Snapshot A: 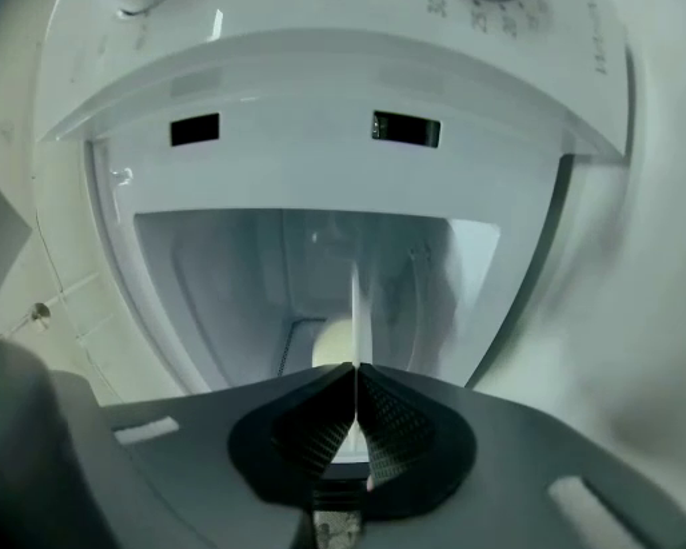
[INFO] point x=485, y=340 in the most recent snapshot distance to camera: 11.4 cm
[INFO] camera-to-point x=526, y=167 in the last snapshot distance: 6.2 cm
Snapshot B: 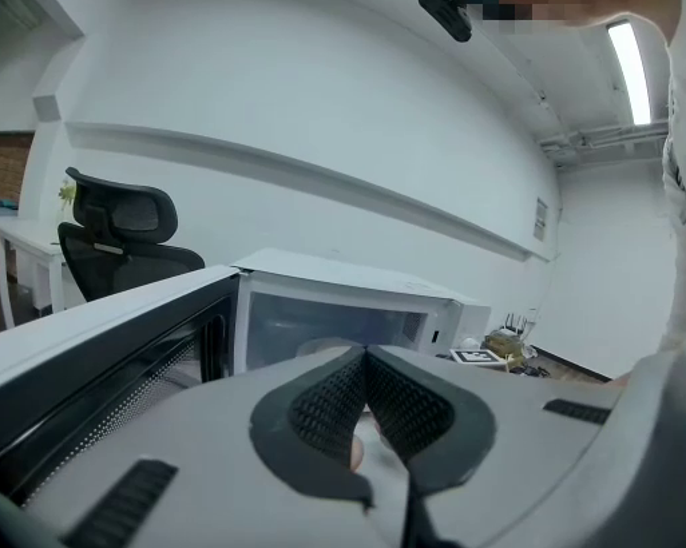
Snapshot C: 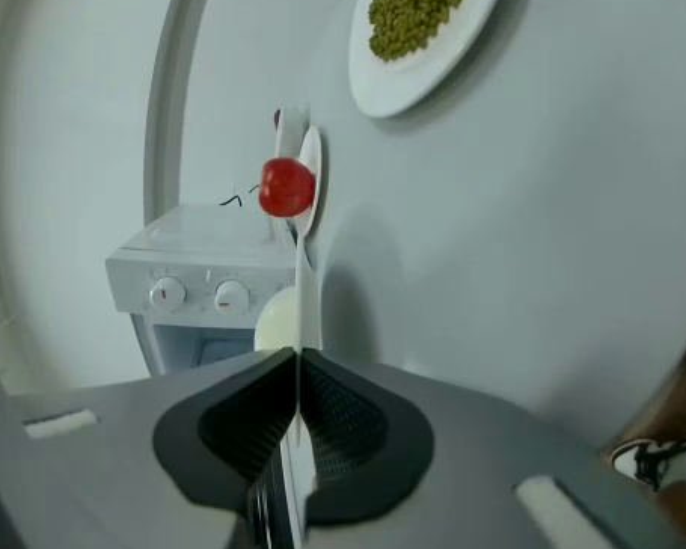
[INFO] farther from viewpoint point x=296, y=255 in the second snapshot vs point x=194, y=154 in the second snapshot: point x=194, y=154 in the second snapshot
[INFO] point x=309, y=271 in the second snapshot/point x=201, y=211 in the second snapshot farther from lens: point x=201, y=211 in the second snapshot
